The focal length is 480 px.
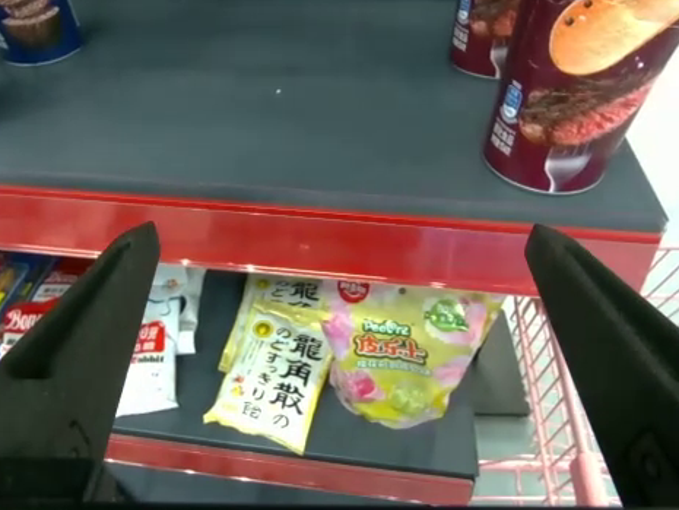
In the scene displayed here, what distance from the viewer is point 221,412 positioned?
58.2 cm

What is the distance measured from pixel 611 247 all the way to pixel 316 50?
259mm

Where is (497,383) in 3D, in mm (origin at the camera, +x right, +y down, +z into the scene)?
(362, 300, 1149)

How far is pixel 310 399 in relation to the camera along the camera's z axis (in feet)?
1.962

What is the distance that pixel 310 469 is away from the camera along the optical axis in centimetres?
57.7

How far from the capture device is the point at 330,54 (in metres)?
0.378

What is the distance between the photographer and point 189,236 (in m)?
0.265

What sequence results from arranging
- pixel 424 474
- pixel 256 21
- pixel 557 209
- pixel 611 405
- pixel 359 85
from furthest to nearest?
pixel 424 474
pixel 256 21
pixel 359 85
pixel 557 209
pixel 611 405

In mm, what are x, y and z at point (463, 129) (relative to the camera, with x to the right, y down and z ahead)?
(75, -78, 303)

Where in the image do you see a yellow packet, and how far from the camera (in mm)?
(282, 366), 619 mm

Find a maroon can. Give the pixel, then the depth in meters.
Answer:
(576,88), 0.222 meters

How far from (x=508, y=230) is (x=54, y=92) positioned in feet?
1.061

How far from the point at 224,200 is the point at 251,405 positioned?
39.2 centimetres

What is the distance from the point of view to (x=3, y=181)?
270mm

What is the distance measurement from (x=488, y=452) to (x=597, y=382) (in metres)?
1.098

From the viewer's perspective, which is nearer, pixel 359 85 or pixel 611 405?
pixel 611 405

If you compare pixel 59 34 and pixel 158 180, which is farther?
pixel 59 34

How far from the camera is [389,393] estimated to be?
0.558 meters

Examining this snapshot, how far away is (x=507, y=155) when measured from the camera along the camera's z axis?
260mm
